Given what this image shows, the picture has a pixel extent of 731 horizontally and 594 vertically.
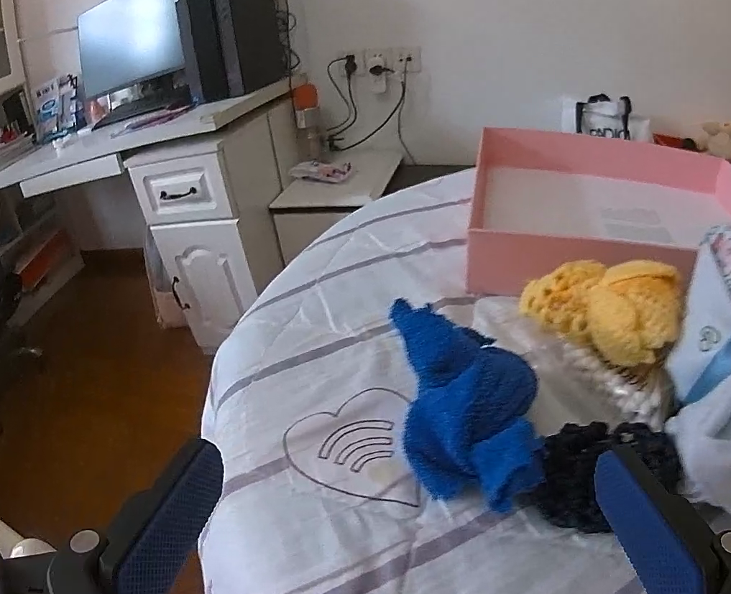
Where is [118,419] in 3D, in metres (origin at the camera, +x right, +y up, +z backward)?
(-0.942, -0.450, -1.501)

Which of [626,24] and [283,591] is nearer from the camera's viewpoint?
[283,591]

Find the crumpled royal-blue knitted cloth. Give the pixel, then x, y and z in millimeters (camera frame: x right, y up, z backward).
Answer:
[463,406], at (41, -46, -186)

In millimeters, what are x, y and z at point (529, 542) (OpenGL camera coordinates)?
(70, -108, -170)

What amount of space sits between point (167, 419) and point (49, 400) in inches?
26.55

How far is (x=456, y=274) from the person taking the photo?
34.9 cm

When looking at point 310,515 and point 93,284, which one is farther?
point 93,284

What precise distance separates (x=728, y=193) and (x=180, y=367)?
179.9 centimetres

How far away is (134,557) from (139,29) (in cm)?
218.9

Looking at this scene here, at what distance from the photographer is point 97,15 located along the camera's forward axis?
62.27 inches

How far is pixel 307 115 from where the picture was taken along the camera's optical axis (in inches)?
67.11

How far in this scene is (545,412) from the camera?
223 mm

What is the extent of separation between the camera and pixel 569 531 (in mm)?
169

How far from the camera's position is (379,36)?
1616 mm

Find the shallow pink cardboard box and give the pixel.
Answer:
[557,258]

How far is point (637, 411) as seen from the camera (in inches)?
7.91

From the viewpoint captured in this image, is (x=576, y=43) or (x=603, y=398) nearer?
(x=603, y=398)

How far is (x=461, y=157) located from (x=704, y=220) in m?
1.486

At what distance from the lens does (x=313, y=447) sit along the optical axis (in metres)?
0.231
